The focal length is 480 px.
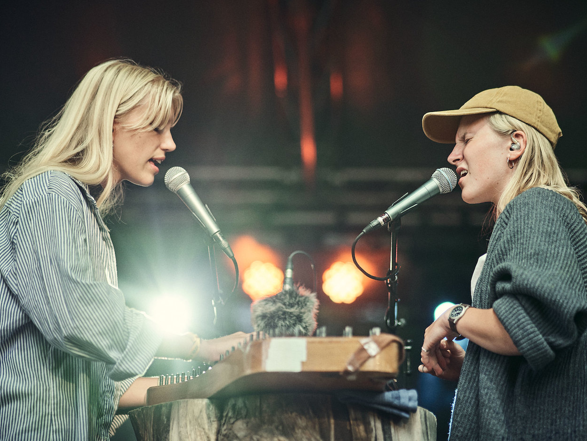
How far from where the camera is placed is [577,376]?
4.82 feet

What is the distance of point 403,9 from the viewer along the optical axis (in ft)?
12.5

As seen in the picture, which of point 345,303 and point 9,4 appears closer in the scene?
point 9,4

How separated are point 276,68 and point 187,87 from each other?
0.89 metres

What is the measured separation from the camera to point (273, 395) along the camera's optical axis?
1477 millimetres

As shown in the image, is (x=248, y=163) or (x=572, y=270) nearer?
(x=572, y=270)

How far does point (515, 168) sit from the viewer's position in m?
1.87

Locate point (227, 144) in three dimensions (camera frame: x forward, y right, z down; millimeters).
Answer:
(5454, -746, -862)

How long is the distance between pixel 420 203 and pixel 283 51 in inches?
96.5

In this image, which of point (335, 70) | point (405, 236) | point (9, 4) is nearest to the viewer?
point (9, 4)

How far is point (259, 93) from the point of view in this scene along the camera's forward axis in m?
4.68

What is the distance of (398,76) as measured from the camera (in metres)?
4.53

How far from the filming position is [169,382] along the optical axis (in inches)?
69.1

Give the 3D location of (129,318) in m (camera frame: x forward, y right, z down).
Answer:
(1.52, -0.52, 0.31)

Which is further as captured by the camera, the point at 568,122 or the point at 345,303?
the point at 345,303

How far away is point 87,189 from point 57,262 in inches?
16.0

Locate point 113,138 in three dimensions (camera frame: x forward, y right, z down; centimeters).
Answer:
(197, -74, -34)

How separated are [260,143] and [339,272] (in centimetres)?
219

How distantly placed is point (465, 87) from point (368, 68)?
3.30ft

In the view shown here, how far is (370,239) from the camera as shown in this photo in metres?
6.81

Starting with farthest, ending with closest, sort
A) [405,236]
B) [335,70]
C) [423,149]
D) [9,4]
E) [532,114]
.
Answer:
[405,236]
[423,149]
[335,70]
[9,4]
[532,114]

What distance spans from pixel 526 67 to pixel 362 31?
1.58m

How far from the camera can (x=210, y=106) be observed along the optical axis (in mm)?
4822
